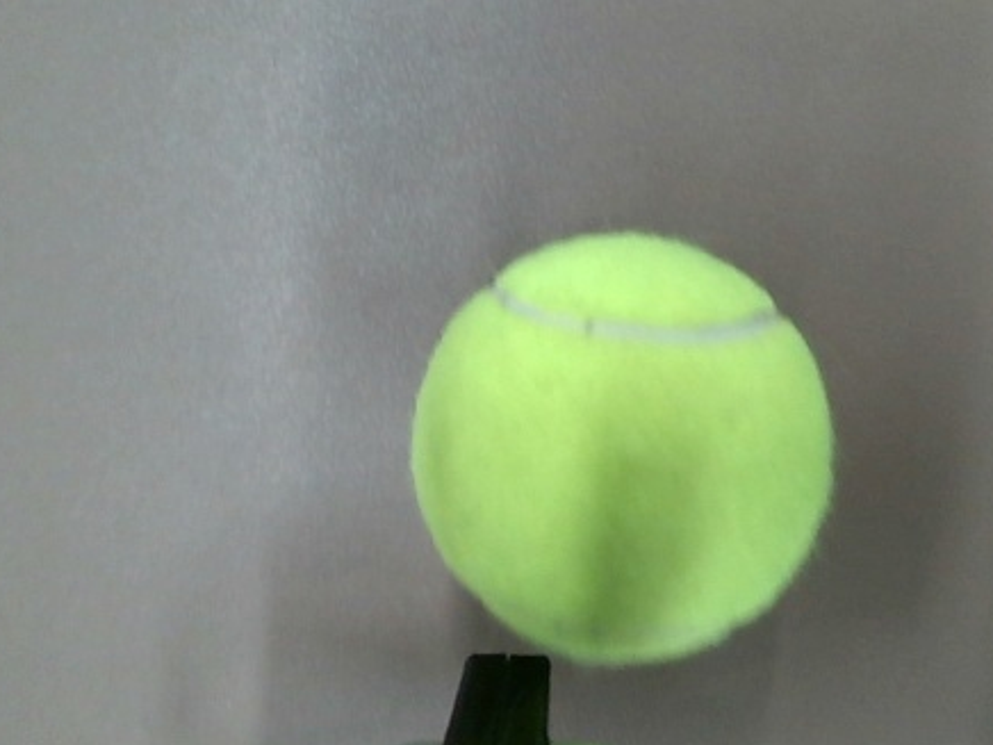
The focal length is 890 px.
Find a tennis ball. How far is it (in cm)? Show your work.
Pixel: (622, 424)
Edge pixels: (487, 290), (764, 610)
Apparent size = sqrt((764 - 487)^2 + (610 - 290)^2) = 423 px
Actual size ≈ 6.8 cm
Distance from the camera = focal length * actual size / apparent size = 890 * 6.8 / 423 = 14.3 cm
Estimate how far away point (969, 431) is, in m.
0.182
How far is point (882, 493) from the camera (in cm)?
18.2
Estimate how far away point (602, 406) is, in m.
0.133
